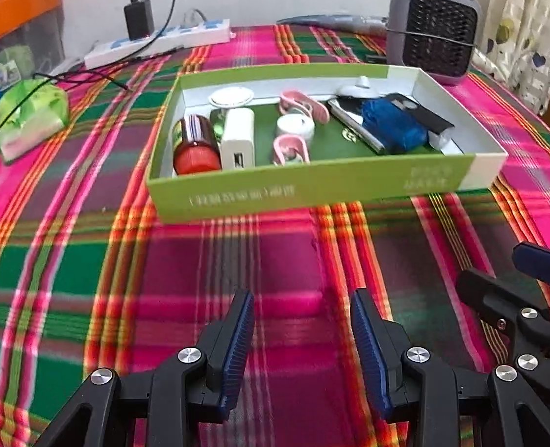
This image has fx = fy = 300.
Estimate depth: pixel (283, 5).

53.7 cm

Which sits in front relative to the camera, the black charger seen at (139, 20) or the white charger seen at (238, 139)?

The white charger

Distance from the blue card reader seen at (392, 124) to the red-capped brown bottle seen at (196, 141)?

13.7 cm

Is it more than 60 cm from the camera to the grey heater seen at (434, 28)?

No

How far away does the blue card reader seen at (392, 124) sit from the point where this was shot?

20.0 cm

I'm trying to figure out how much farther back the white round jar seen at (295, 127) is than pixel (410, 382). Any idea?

13.3 cm

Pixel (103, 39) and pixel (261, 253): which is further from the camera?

Pixel (103, 39)

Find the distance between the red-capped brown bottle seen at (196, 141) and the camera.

17.3 cm

